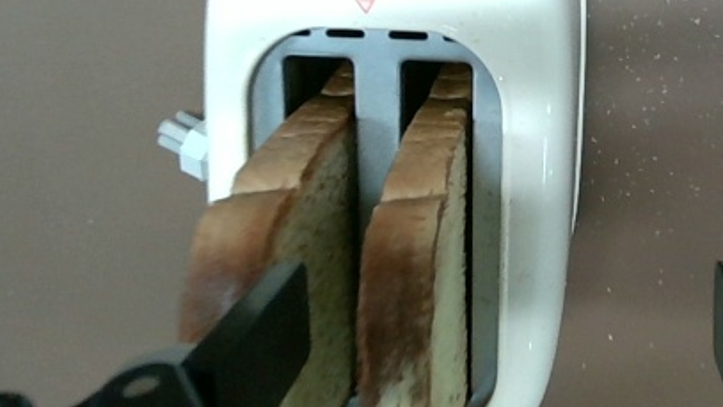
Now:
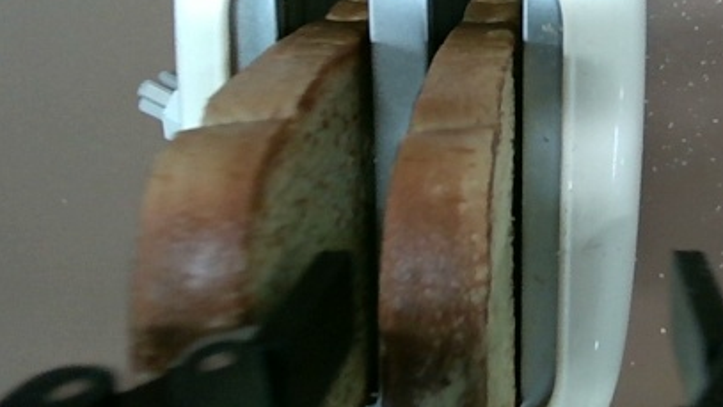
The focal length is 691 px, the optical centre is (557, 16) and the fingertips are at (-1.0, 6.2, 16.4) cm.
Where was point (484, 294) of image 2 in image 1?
[428, 319]
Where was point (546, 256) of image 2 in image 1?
[490, 282]
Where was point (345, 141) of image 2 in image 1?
[337, 195]
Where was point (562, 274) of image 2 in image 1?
[501, 297]
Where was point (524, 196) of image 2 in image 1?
[474, 235]
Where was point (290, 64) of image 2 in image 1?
[295, 143]
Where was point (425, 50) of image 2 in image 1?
[398, 124]
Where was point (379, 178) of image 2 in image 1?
[361, 222]
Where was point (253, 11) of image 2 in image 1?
[266, 93]
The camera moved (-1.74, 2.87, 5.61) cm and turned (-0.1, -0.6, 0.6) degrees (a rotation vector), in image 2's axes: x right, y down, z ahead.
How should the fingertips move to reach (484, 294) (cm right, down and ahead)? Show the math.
Same point in image 1: (428, 319)
Lens distortion: small
Corrected for the turn = (428, 319) rotated by (0.1, 0.6, -0.6) degrees = (439, 318)
Shift in x = 439 − 484 = -45 px
Pixels from centre = 439 − 557 = -118 px
Depth = (focal length × move right − pixels from centre × move ahead) / shift = (691 × (-1.74) − (-118) × 5.61) / (-45) = (-1202.34 − (-661.98)) / (-45) = -540.36 / (-45) = 12.0 cm
Right of the camera = (x − centre x) × depth / focal length = (484 − 557) × 12.0 / 691 = -1.3 cm
Down from the camera = (y − centre y) × depth / focal length = (294 − 16) × 12.0 / 691 = 4.8 cm
Offset = (right, down, depth) − fingertips = (-1.3, 4.8, 12.0) − (-1.0, 6.2, 16.4) = (-0.3, -1.4, -4.4) cm
Would the fingertips close on that exact spot? maybe
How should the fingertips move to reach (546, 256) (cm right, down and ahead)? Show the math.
Same point in image 1: (490, 282)
Lens distortion: small
Corrected for the turn = (490, 282) rotated by (0.1, 0.6, -0.6) degrees = (500, 281)
Shift in x = 500 − 546 = -46 px
Pixels from centre = 500 − 557 = -57 px
Depth = (focal length × move right − pixels from centre × move ahead) / shift = (691 × (-1.74) − (-57) × 5.61) / (-46) = (-1202.34 − (-319.77)) / (-46) = -882.57 / (-46) = 19.2 cm
Right of the camera = (x − centre x) × depth / focal length = (546 − 557) × 19.2 / 691 = -0.3 cm
Down from the camera = (y − centre y) × depth / focal length = (256 − 16) × 19.2 / 691 = 6.7 cm
Offset = (right, down, depth) − fingertips = (-0.3, 6.7, 19.2) − (-1.0, 6.2, 16.4) = (0.7, 0.5, 2.8) cm
Would the fingertips close on that exact spot? no
